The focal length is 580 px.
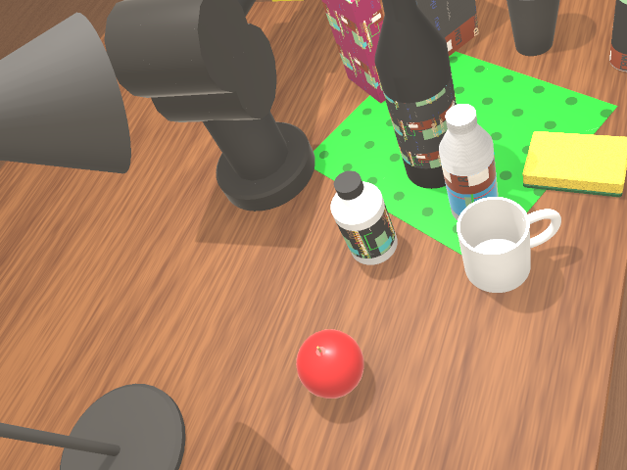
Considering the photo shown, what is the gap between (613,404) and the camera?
1.098 meters

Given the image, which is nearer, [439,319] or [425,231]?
[439,319]

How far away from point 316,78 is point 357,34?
0.174 meters

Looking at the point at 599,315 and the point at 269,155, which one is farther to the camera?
the point at 269,155

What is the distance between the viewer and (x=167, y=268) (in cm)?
80.3

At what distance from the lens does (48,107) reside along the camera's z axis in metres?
0.359

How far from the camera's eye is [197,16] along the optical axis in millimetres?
568

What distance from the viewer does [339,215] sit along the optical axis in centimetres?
64.2

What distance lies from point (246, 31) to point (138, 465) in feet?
1.609

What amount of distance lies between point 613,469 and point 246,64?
945 millimetres

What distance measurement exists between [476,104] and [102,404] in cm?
61.3

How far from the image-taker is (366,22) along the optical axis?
29.42 inches

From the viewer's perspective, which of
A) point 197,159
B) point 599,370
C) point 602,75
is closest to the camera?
point 599,370

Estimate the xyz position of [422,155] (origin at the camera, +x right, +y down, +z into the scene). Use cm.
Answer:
(12.9, -9.4, 68.8)

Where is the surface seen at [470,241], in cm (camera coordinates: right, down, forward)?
(17.6, 0.7, 65.3)

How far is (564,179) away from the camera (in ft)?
2.162

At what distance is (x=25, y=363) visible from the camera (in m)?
0.787
